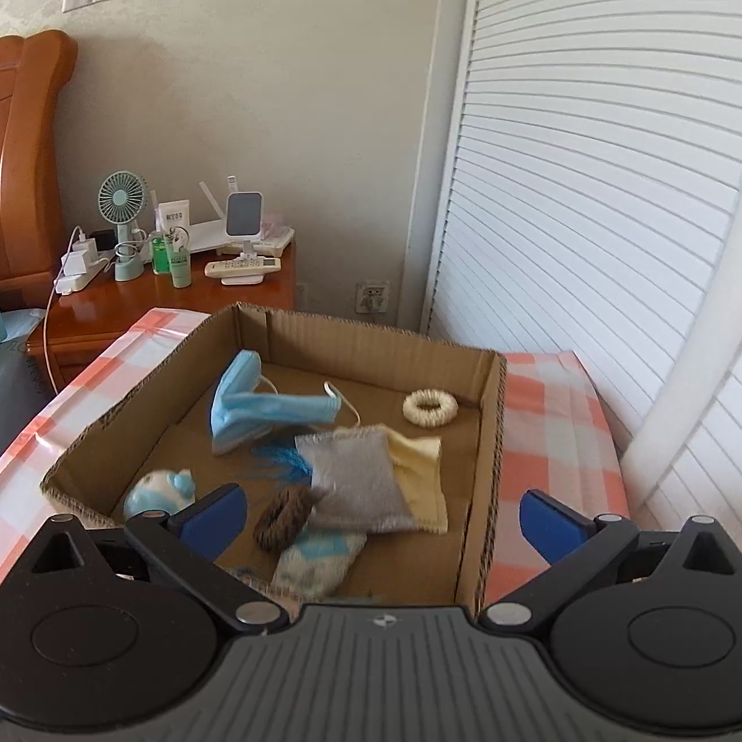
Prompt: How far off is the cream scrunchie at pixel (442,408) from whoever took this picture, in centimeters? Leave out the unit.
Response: 35.6

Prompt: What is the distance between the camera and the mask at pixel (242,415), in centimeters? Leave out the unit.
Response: 26.9

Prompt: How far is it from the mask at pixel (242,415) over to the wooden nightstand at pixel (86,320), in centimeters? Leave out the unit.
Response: 51.5

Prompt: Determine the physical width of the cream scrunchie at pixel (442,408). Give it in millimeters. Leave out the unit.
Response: 47

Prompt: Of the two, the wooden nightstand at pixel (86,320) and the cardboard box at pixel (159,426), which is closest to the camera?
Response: cardboard box

